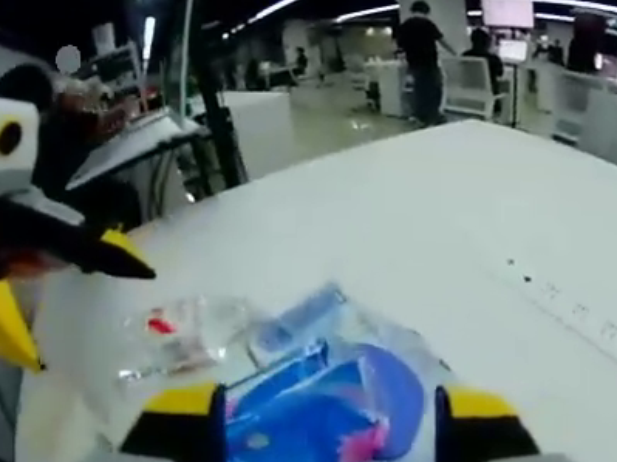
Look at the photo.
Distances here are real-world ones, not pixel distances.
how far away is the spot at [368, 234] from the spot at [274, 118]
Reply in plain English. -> The direct distance between the spot at [274, 118] and the spot at [368, 234] works out to 171.0 cm.
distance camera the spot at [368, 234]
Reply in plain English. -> The distance from the camera to the spot at [368, 234] is 42.1 cm.
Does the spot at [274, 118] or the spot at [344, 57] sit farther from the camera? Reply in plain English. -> Of the spot at [274, 118] and the spot at [344, 57], the one farther from the camera is the spot at [344, 57].
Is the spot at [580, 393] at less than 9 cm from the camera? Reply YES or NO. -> NO.
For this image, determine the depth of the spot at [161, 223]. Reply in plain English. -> Along the camera's viewing axis, the spot at [161, 223] is 56.7 cm out.
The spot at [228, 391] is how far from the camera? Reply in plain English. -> The picture puts the spot at [228, 391] at a depth of 23.9 cm.
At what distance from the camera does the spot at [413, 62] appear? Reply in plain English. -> Relative to the camera, the spot at [413, 62] sits at a depth of 301.3 cm.
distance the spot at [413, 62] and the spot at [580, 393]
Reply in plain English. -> Between the spot at [413, 62] and the spot at [580, 393], the distance is 356.0 cm.
